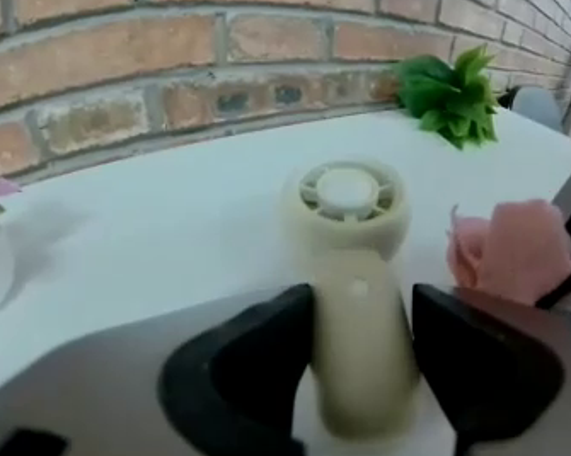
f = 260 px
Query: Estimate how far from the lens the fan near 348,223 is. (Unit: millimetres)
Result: About 114 mm
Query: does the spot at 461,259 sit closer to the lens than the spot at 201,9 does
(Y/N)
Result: Y
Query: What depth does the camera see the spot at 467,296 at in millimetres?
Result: About 75 mm
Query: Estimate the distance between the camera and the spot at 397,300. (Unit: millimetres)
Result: About 94 mm
